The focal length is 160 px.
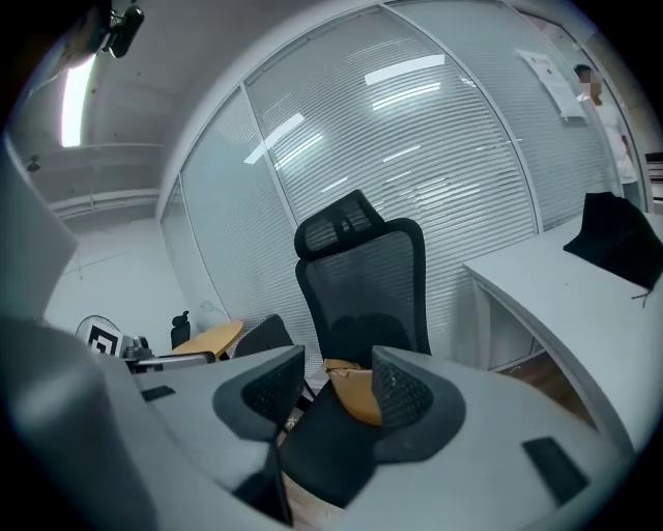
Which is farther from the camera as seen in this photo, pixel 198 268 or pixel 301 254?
pixel 198 268

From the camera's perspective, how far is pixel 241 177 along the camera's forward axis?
828 mm

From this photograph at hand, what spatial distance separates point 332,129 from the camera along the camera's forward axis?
0.59m

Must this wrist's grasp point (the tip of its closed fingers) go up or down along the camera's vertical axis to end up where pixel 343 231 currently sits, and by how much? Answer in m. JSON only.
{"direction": "up", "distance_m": 0.177}

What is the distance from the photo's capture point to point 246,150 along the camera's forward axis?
2.526ft

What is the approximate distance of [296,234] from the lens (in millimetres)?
619

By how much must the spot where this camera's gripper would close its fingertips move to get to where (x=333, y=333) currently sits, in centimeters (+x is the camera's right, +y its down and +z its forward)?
(0.6, 22.8, 51.5)

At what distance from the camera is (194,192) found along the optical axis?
1.05m

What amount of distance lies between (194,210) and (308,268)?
132.7cm

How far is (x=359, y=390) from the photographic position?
387 millimetres

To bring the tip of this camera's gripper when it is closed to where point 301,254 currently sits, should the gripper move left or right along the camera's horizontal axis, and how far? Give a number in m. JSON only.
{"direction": "left", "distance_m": 0.120}

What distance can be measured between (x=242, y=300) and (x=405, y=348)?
1141 millimetres

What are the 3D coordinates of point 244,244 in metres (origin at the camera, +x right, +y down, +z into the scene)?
(-0.580, -0.143, 0.946)

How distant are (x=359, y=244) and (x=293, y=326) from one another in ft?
2.40

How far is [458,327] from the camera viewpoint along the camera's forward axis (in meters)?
0.62

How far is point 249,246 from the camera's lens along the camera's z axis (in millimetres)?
937

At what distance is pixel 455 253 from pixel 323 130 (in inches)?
32.10

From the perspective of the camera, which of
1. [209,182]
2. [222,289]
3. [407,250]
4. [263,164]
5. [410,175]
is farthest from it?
[222,289]

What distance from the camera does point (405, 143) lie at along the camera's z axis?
0.52m

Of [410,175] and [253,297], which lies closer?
[410,175]

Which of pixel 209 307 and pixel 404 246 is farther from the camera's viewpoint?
pixel 209 307

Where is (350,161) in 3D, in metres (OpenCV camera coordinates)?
(0.077, -0.462, 0.613)

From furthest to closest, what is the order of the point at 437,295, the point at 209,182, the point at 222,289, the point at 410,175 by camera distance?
the point at 222,289
the point at 209,182
the point at 437,295
the point at 410,175

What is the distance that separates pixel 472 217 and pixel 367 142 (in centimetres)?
54.4

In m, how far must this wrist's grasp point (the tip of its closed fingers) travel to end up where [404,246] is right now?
0.44

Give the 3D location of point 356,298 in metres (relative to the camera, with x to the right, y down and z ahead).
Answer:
(0.087, 0.118, 0.563)

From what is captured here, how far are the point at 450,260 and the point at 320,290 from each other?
572 mm
